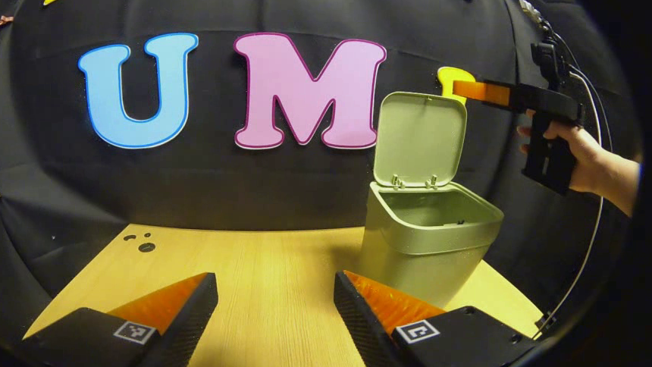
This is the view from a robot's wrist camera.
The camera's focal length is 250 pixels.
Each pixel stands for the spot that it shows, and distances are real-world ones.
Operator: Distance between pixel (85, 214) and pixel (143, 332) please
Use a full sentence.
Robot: Measured point to point, pixel (85, 214) and pixel (143, 332) are 809 mm apart.
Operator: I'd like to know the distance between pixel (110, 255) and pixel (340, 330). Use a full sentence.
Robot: Measured in 3D, the distance from pixel (110, 255) to pixel (340, 330) is 644 mm.
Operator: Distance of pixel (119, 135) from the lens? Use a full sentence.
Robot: The camera is separated from pixel (119, 135) by 413 mm.
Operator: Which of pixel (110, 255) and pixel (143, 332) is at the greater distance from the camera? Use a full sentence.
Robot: Seen from the camera, of pixel (110, 255) and pixel (143, 332) the further one is pixel (110, 255).
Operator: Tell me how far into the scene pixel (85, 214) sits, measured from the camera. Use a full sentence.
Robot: The camera sees pixel (85, 214) at a depth of 479 mm.
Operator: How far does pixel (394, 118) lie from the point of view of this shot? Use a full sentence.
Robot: The photo places pixel (394, 118) at a depth of 428 mm.
